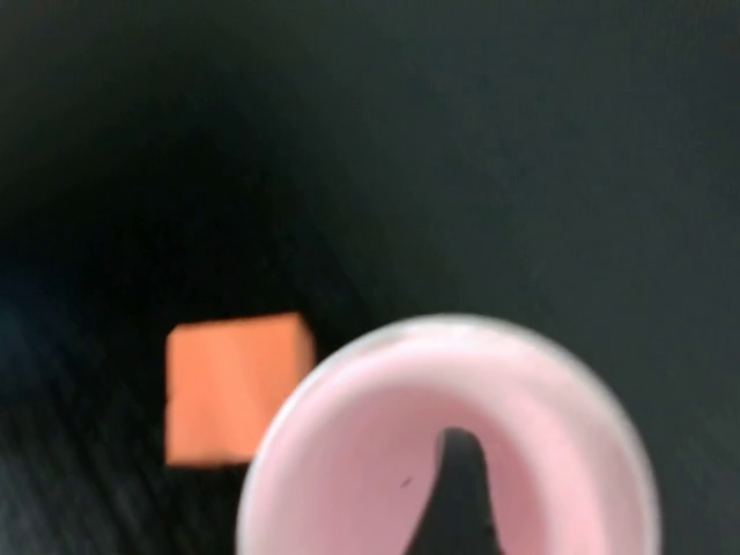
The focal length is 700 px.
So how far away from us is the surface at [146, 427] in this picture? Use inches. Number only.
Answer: 8.3
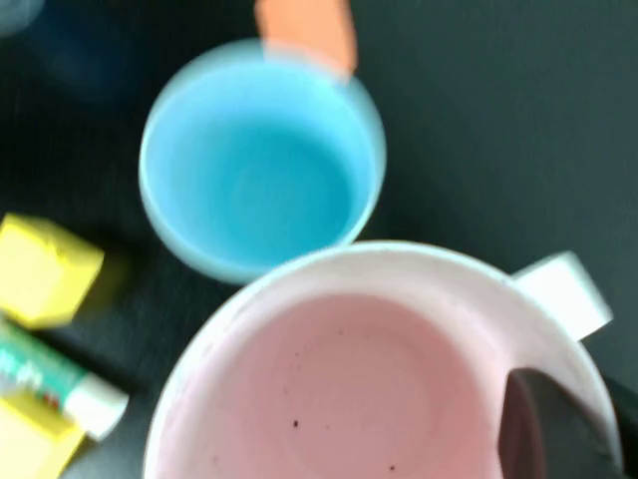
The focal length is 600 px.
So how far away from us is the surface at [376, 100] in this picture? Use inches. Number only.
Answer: 10.8
